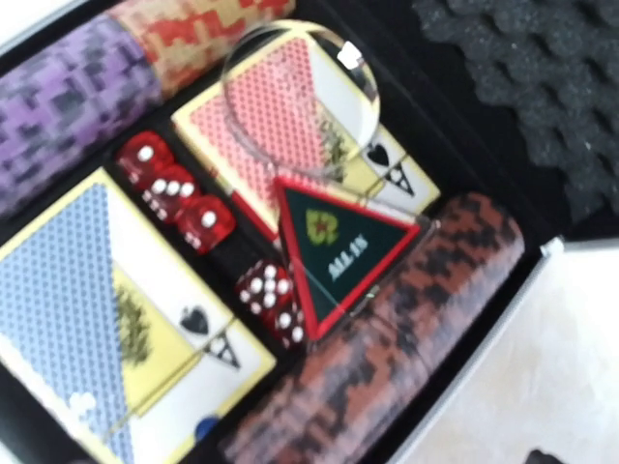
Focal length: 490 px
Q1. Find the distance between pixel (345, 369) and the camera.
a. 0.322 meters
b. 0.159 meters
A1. b

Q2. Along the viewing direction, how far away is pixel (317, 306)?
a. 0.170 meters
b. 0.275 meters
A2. a

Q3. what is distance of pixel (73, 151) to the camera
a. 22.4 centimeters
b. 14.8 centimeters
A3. b

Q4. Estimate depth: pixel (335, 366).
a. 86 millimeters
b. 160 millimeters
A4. b

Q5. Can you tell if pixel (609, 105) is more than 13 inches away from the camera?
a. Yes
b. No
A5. b

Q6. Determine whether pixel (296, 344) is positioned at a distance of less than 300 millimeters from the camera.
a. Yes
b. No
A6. a

